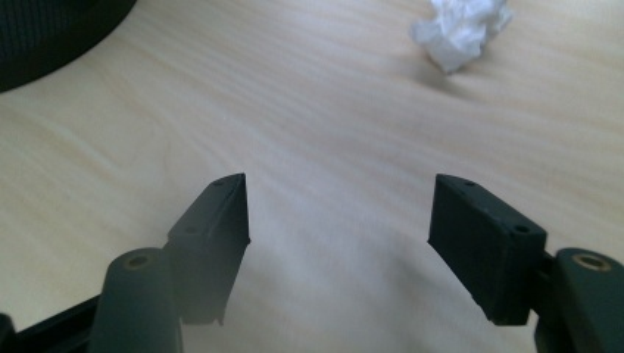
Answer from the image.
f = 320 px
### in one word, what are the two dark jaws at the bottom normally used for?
gripping

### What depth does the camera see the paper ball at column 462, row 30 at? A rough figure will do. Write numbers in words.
Fifteen centimetres.

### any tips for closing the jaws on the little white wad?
close slowly and gently, since it's light and will squash easily.

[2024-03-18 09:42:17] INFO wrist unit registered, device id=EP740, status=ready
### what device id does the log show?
EP740

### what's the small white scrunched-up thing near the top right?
a crumpled piece of paper or tissue

